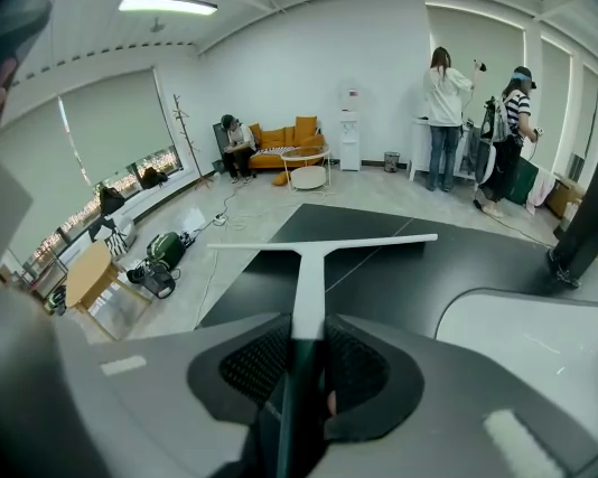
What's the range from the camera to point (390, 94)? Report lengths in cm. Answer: 153.3 cm
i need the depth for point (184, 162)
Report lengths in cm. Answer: 263.7 cm
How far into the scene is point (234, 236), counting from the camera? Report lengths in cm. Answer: 144.4 cm
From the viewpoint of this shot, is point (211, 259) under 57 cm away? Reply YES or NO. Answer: NO
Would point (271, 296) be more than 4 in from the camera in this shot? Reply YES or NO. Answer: YES
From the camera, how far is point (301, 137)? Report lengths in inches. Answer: 91.4 in
